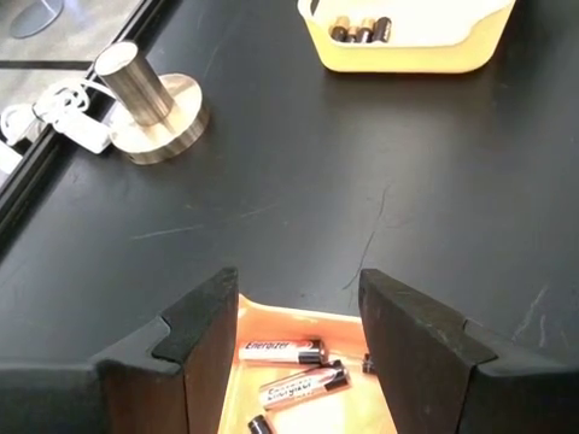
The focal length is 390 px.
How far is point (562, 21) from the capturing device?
14.77 inches

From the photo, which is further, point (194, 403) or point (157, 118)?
point (157, 118)

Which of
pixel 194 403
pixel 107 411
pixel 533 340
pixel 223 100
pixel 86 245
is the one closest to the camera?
pixel 107 411

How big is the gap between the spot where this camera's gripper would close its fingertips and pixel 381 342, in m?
0.03

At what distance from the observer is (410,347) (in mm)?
77

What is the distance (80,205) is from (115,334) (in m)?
0.16

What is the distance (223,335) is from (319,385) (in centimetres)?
16.7

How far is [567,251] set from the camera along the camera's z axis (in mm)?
256

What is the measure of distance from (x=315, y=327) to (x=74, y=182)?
0.32m

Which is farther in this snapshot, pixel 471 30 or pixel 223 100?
pixel 223 100

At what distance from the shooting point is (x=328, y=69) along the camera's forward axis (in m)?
0.41

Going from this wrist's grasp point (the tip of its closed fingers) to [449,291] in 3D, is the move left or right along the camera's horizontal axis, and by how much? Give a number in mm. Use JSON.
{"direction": "right", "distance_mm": 99}

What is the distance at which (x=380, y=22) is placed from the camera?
0.40 meters

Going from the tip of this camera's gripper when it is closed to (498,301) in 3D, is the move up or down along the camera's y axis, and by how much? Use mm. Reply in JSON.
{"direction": "down", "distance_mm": 32}

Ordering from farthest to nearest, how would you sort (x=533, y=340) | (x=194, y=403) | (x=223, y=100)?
(x=223, y=100), (x=533, y=340), (x=194, y=403)

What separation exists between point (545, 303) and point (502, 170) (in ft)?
0.33

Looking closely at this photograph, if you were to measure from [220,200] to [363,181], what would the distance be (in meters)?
0.12

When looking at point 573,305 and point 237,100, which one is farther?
point 237,100

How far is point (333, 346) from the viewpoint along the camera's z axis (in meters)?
0.24

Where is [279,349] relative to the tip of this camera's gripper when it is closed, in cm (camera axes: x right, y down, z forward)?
(-1.0, 6.2, 13.2)

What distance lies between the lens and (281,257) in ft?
0.97

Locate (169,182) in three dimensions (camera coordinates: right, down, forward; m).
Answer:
(-0.116, -0.033, 0.370)

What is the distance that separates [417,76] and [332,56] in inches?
3.25

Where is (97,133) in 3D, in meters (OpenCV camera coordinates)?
(-0.216, -0.094, 0.423)

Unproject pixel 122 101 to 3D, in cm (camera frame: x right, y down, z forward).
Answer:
(-16.6, -11.5, 37.8)

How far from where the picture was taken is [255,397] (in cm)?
24.1

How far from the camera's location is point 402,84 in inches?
14.54
